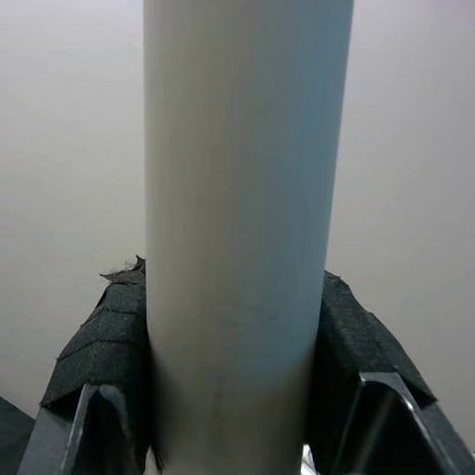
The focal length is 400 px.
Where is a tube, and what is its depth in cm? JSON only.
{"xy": [245, 228], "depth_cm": 5.8}
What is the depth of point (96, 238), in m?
0.601
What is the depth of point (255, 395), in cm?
6.5
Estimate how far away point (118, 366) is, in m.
0.061
